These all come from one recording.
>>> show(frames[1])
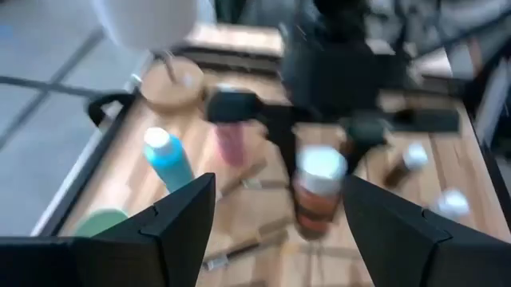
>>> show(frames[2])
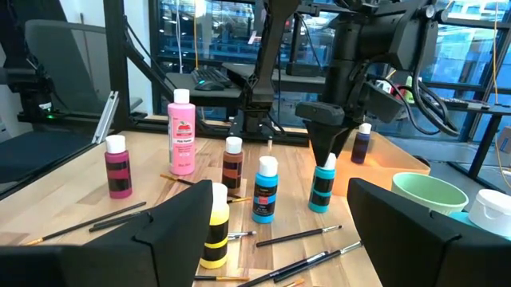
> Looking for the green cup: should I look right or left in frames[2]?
right
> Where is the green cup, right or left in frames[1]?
left
